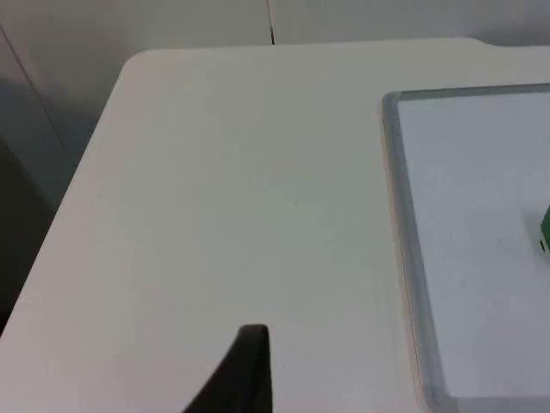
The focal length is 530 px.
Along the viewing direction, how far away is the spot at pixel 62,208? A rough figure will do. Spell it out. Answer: five hundred seventy-one millimetres
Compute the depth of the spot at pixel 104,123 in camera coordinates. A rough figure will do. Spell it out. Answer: six hundred seventy-one millimetres
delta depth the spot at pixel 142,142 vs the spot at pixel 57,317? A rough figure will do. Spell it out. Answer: one hundred sixty-two millimetres
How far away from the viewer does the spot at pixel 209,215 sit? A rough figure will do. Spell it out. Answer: five hundred forty-four millimetres
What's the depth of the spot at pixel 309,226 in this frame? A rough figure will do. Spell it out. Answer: five hundred twenty-one millimetres
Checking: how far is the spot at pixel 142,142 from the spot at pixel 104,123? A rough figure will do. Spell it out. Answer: seventy-one millimetres
